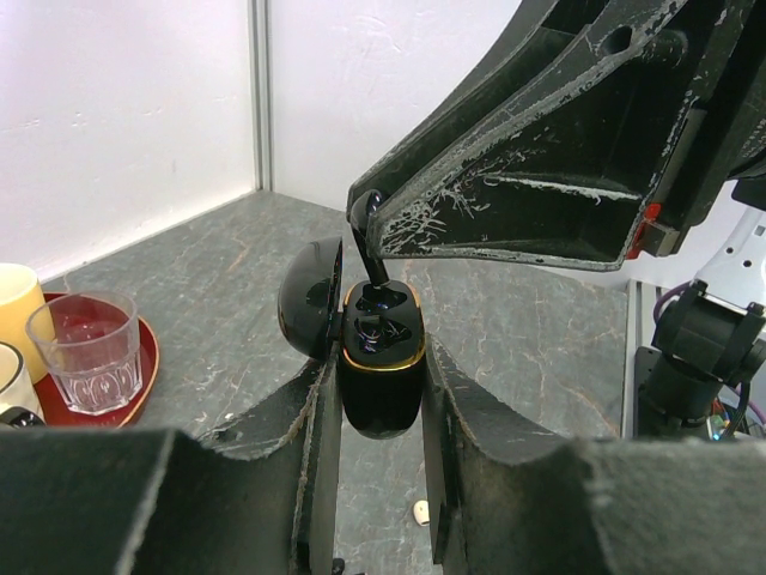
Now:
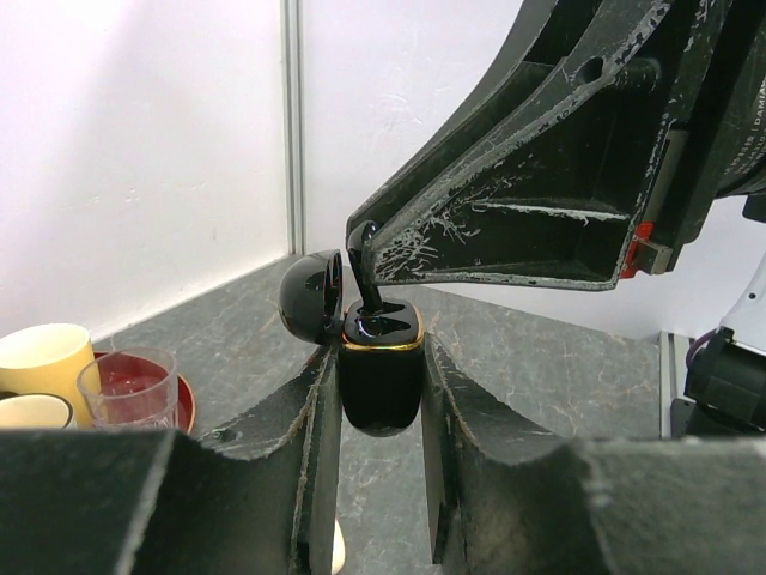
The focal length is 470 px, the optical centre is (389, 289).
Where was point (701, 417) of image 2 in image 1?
[666, 366]
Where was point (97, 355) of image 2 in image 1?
[48, 297]
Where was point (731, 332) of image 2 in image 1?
[705, 285]
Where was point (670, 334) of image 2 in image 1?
[638, 283]
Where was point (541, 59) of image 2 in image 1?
moved
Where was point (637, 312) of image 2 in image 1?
hidden
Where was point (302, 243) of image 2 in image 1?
[270, 177]
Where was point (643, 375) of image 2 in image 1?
[610, 323]
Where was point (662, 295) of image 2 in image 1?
hidden
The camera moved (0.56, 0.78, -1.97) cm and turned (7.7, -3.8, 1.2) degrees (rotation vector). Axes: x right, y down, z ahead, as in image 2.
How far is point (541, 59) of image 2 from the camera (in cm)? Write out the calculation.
In image 1: it moved, so can't triangulate
Depth: about 14.7 cm
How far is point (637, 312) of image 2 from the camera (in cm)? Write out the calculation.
In image 1: hidden, so can't triangulate
Depth: about 76.8 cm
